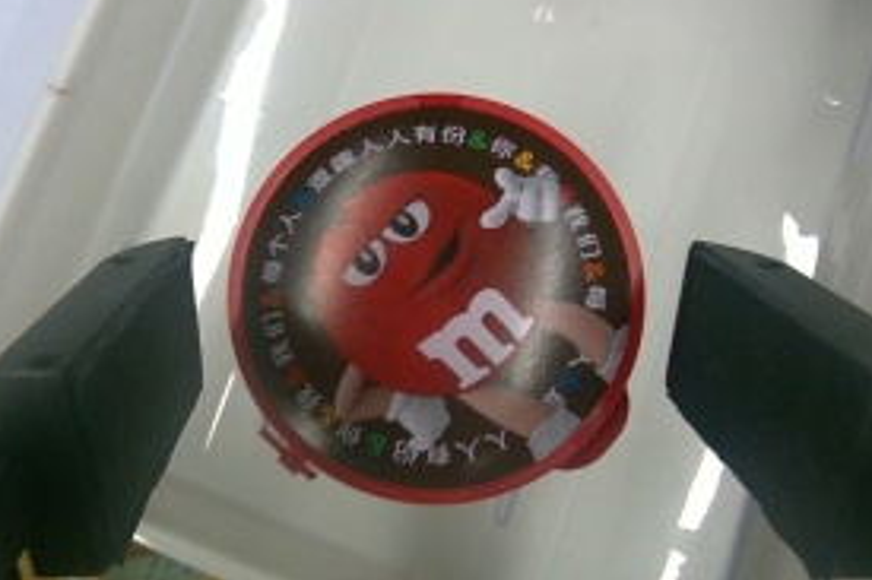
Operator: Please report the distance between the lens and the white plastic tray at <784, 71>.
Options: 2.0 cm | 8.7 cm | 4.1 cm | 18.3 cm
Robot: 18.3 cm
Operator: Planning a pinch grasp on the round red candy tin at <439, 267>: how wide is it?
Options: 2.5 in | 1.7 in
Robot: 2.5 in
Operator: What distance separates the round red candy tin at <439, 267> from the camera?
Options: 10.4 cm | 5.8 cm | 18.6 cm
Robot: 10.4 cm
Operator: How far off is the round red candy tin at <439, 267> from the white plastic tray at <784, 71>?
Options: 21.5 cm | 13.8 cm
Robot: 13.8 cm
